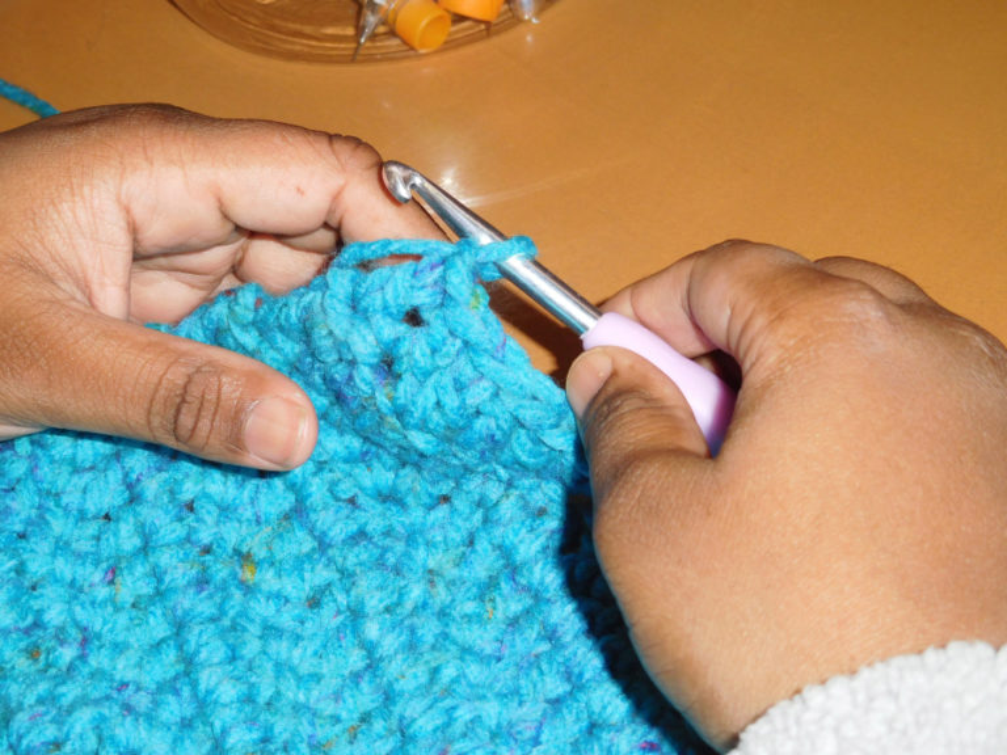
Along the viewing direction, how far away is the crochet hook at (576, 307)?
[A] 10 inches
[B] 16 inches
A
